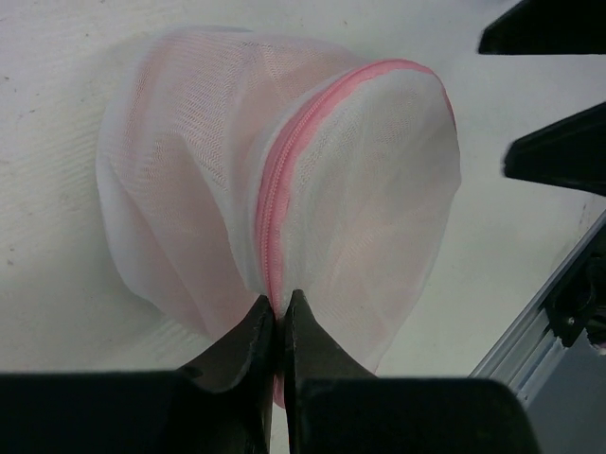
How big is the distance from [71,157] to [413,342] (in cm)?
28.2

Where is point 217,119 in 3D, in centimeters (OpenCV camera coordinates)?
(-4.4, -5.3, 17.7)

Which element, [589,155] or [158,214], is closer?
[589,155]

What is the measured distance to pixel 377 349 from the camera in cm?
20.1

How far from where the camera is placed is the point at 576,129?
0.382 ft

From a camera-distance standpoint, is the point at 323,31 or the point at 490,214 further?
the point at 490,214

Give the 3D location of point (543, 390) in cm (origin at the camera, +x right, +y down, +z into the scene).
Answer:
(27.1, 18.5, 42.0)

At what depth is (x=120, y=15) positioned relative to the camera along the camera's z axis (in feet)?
0.658

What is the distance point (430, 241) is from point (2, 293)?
218mm

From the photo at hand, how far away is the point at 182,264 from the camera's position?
18.9cm

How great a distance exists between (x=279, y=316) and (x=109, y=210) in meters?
0.129

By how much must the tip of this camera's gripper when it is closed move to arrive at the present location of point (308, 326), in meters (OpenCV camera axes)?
(0.008, 0.002, -0.049)

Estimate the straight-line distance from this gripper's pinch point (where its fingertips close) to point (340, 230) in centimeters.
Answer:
3.6

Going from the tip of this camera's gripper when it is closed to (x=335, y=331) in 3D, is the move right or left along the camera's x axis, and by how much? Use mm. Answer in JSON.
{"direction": "right", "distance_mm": 21}

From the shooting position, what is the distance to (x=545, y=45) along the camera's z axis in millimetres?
179

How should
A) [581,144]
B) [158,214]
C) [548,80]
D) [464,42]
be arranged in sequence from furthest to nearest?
[548,80], [464,42], [158,214], [581,144]

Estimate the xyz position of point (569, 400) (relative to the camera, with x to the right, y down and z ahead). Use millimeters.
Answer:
(324, 212, 453)

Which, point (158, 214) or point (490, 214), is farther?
point (490, 214)

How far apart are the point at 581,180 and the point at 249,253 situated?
11.8 cm

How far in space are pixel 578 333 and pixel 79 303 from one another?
0.519 meters

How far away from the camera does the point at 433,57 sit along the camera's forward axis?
0.323m

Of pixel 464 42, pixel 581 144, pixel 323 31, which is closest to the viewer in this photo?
pixel 581 144

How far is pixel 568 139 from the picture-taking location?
0.389ft

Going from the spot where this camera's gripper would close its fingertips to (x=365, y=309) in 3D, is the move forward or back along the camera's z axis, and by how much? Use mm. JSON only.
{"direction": "forward", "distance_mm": 43}

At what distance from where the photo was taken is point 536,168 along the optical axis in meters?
0.129

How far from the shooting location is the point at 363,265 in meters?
0.184

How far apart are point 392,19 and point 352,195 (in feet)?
0.709
